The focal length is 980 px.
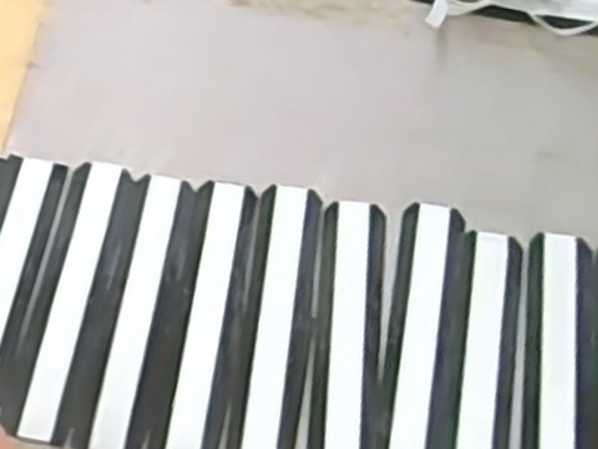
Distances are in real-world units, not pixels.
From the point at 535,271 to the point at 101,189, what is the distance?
0.719 ft

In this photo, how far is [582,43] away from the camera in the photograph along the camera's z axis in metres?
0.53

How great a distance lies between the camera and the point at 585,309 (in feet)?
1.54

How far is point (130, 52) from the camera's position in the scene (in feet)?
1.72

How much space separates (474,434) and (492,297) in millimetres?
69

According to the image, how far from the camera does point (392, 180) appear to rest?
494 millimetres

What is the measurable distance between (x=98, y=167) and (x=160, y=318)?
88 millimetres

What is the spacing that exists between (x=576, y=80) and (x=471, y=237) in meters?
0.11

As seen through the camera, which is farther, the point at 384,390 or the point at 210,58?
the point at 210,58

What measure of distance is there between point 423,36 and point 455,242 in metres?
0.12

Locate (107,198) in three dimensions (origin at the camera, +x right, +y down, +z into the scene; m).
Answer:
(-0.097, -0.013, 0.491)

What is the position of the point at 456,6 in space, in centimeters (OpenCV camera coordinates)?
(8.6, -11.9, 53.7)

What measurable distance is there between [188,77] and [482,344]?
0.672 ft

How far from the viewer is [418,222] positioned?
1.613 ft

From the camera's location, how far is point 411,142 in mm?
503

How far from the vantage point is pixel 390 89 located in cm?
51.8

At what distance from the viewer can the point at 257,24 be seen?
537 mm

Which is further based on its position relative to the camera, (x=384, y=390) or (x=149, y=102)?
(x=149, y=102)

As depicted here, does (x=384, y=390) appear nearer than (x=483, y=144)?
Yes

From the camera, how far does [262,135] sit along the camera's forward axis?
1.655 ft

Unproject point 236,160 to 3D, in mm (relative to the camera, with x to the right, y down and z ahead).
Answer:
(-32, -33, 497)
